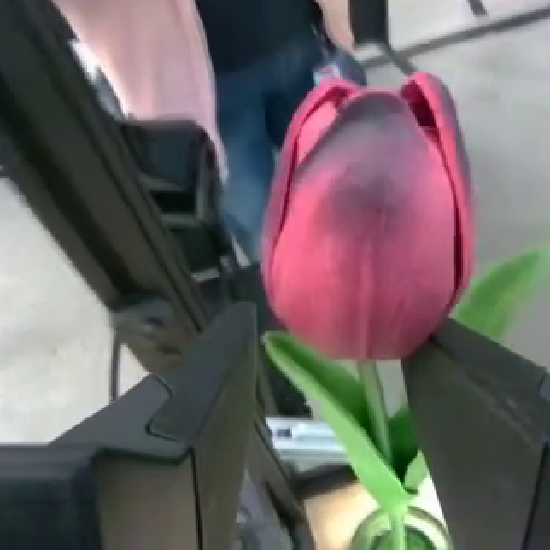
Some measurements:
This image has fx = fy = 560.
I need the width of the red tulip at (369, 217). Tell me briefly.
Approximately 3.3 cm.
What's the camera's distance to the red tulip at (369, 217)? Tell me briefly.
Roughly 8.2 cm.
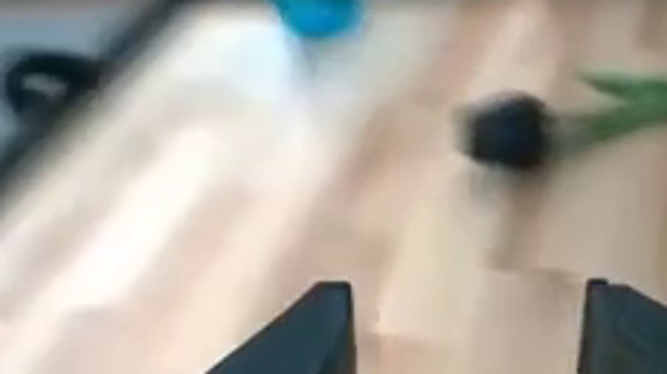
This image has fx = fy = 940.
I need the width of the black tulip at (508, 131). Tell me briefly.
Approximately 4.4 cm.
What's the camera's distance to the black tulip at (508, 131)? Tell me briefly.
Roughly 46.5 cm.
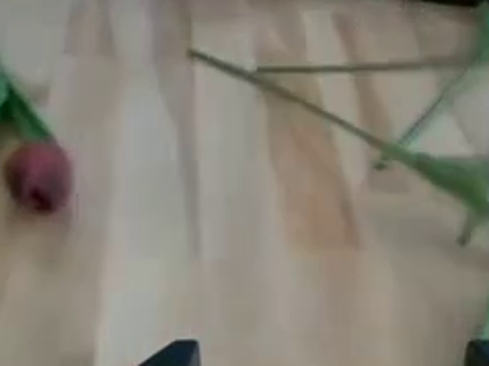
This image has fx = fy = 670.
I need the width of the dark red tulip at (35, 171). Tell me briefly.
Approximately 3.1 cm.
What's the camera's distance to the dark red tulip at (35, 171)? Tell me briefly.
Roughly 31.5 cm.
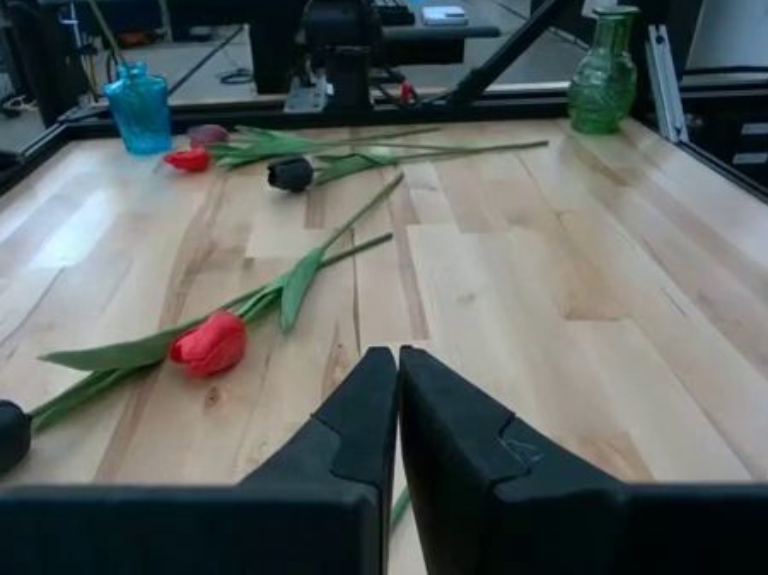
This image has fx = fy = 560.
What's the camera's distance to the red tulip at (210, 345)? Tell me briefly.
Roughly 31.5 cm.
